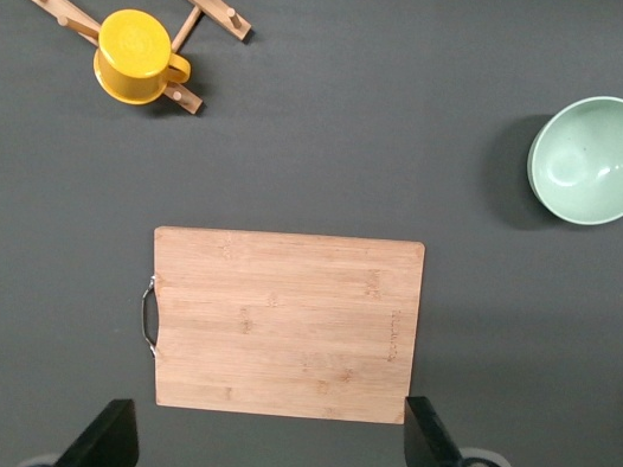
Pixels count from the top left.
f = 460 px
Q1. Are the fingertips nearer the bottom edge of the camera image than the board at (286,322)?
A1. Yes.

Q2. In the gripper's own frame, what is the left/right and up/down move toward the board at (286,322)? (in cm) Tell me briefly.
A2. You'd move 0.9 cm to the left and 6.1 cm down.

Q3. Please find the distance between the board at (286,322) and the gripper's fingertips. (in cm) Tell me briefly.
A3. About 41.7 cm straight-line.

